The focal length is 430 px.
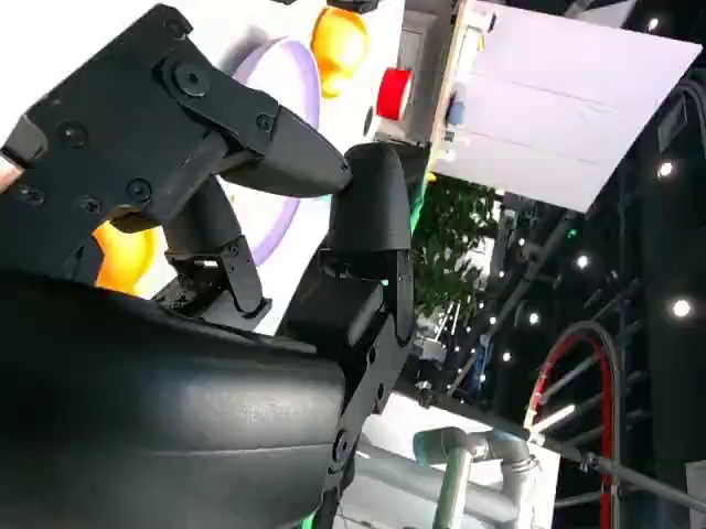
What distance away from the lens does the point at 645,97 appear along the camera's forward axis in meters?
2.129

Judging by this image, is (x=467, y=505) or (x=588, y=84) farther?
(x=588, y=84)

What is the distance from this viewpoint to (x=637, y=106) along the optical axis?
2.164m

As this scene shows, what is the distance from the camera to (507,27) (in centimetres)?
208.1

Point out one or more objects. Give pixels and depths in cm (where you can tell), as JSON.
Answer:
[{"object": "plate", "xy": [289, 83], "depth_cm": 39.7}, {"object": "orange bread", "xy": [127, 254]}]

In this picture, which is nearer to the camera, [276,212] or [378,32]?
[276,212]

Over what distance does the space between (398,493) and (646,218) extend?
342.9 cm

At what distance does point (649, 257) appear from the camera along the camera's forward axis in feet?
12.072

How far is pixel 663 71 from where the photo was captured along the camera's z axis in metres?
2.038

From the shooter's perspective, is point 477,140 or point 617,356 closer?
point 477,140

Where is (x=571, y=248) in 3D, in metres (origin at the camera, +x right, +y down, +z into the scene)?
(2.586, -0.241, 5.087)

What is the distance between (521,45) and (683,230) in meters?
2.344

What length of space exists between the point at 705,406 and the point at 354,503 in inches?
100.02

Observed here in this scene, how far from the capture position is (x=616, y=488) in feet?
10.297

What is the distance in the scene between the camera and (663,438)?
3.099m

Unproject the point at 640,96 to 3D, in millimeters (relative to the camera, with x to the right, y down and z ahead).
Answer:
(1431, -862, 2131)

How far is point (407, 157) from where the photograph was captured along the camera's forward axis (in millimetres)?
1188

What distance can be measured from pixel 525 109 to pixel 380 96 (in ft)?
5.823
